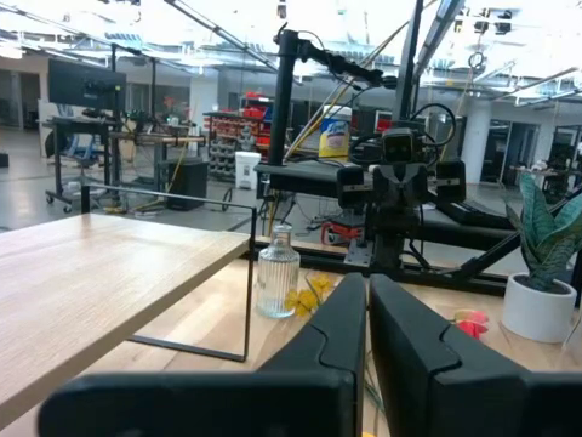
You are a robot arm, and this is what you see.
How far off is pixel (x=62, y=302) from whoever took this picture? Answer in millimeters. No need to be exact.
248

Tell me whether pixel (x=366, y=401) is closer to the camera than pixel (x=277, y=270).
yep

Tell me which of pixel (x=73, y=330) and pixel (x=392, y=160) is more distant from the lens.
pixel (x=392, y=160)

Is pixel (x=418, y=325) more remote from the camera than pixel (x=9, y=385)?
nope

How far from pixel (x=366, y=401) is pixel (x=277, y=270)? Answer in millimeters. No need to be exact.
222

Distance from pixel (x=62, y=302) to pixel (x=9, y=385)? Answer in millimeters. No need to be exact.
76

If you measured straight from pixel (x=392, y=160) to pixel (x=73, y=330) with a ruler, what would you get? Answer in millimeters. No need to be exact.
449

